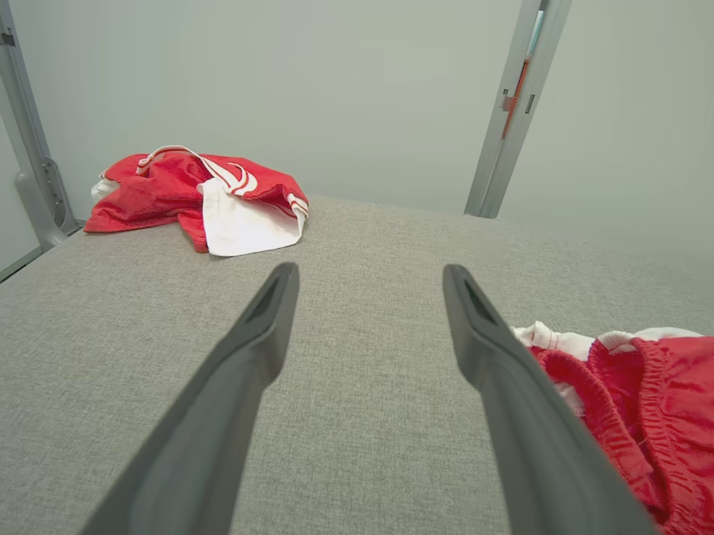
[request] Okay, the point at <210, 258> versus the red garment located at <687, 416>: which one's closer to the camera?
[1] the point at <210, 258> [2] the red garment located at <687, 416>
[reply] 2
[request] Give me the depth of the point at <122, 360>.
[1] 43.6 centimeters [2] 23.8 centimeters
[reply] 2
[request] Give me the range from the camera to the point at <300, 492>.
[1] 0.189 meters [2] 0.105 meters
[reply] 1
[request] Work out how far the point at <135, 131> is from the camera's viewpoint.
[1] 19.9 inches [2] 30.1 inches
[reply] 2
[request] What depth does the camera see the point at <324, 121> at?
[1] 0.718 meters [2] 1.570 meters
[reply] 1
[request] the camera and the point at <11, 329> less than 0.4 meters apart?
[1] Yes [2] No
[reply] 1
